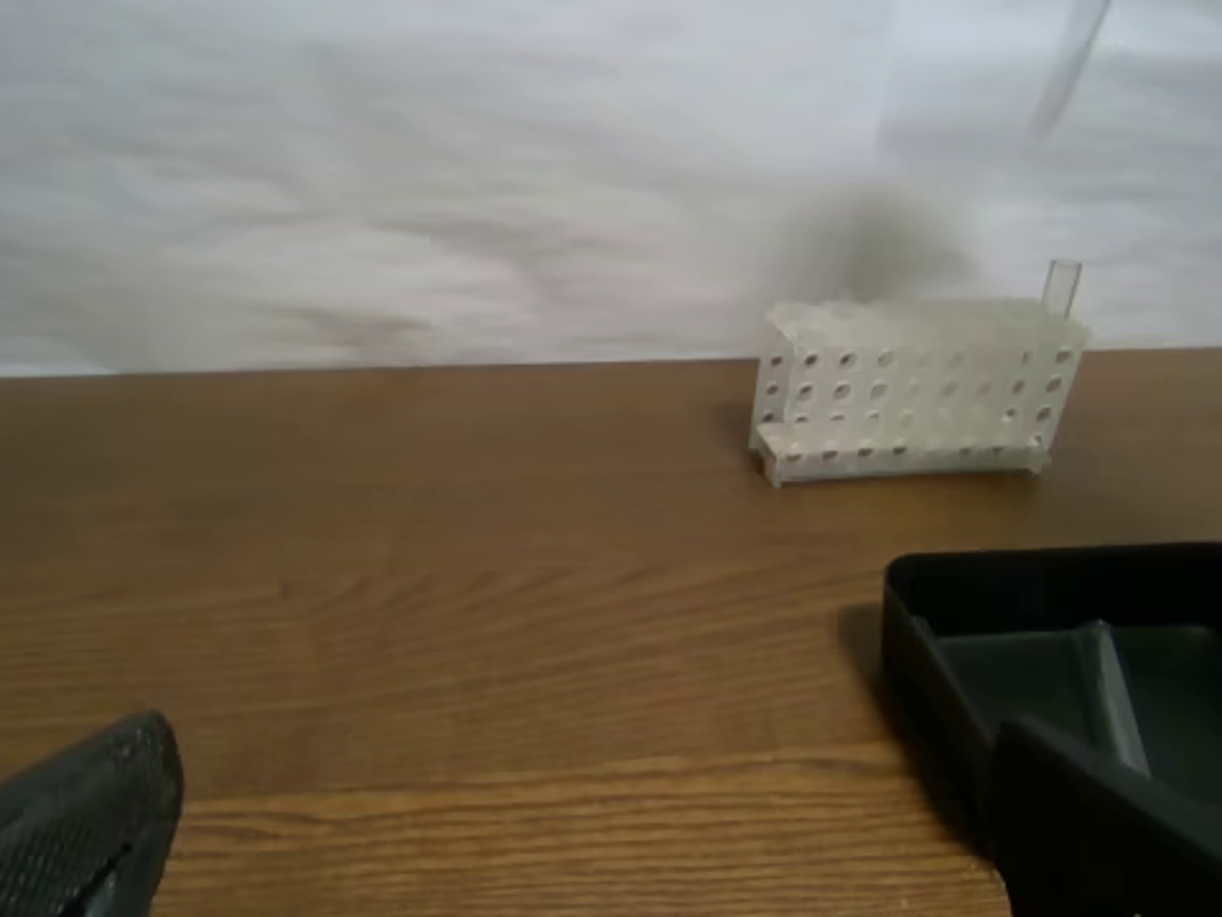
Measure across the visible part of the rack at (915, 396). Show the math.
True size ~ 18.8 cm
Opposite edges: (756, 381), (1077, 365)
Size in pixels = sqrt((1077 - 756)**2 + (381 - 365)**2) = 321 px
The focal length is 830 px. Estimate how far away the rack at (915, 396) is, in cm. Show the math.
Depth = focal length * true size / size in pixels = 830 * 18.8 / 321 = 48.6 cm
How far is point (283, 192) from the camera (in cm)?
56.4
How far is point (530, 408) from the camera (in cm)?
57.7
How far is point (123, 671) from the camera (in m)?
0.351
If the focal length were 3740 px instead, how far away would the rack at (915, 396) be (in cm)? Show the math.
Depth = focal length * true size / size in pixels = 3740 * 18.8 / 321 = 219.0 cm
